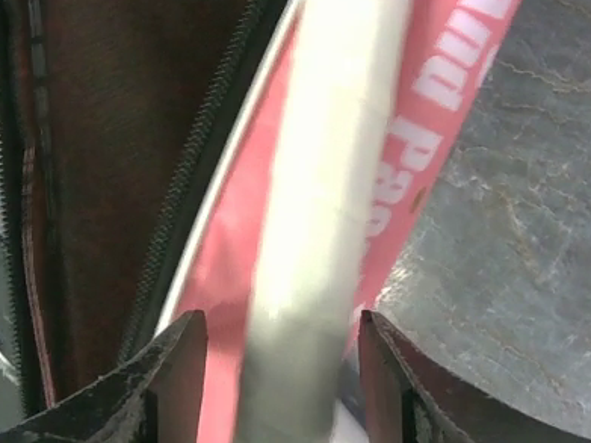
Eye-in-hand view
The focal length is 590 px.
Distance from camera: which is greater, the spot at pixel [581, 9] or the spot at pixel [253, 223]? Return JSON.
Answer: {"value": "spot at pixel [581, 9]"}
Camera-to-spot at pixel [393, 27] range? Report lengths in inches. Return JSON.
Answer: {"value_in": 4.8}
What's the straight distance from the spot at pixel [303, 396] over to the spot at pixel [253, 223]? Report lengths in inches. Return JSON.
Answer: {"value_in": 1.7}
Which is further off, the spot at pixel [295, 204] or the spot at pixel [520, 127]? Return JSON.
Answer: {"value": "spot at pixel [520, 127]"}
The spot at pixel [303, 396] — depth? Report lengths in inches. Return JSON.
Answer: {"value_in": 5.3}
